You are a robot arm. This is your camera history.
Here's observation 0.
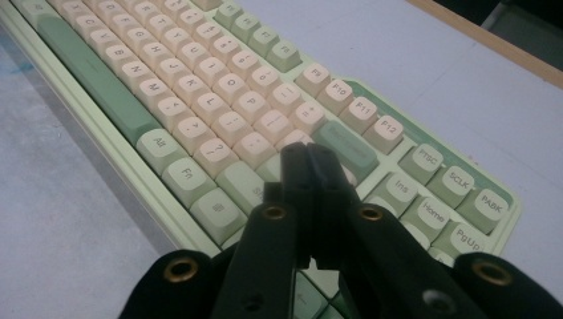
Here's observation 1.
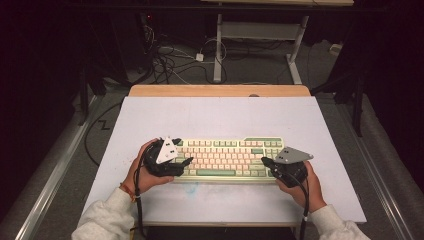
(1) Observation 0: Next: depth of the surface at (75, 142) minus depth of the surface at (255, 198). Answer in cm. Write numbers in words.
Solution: three centimetres
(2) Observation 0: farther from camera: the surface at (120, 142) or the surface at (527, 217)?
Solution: the surface at (527, 217)
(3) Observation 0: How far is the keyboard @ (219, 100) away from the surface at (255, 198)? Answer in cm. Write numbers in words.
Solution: seven centimetres
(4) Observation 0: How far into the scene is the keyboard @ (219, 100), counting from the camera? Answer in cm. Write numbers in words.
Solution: seventeen centimetres
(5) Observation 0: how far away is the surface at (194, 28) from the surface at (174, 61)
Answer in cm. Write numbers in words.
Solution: four centimetres
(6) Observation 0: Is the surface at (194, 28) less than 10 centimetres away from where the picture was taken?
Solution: no
